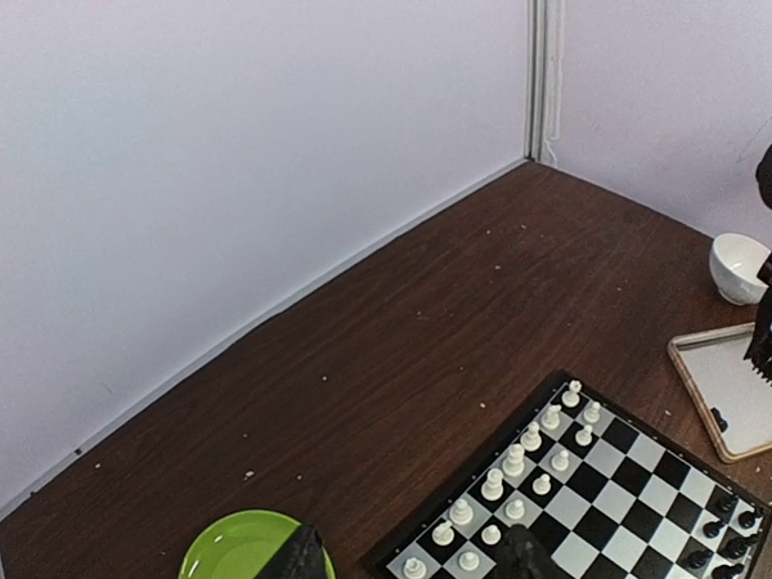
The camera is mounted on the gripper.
- Please find the distance between the board seen at (622, 517) and the gripper's fingertips.
- Roughly 12.6 inches.
- lateral offset of the green plate seen at (230, 552) from the gripper fingers?
- 6.5 inches to the left or so.
- Would moving the gripper 12 inches in its pointing direction leave it still before the green plate seen at (230, 552)? Reply YES or NO.
- NO.
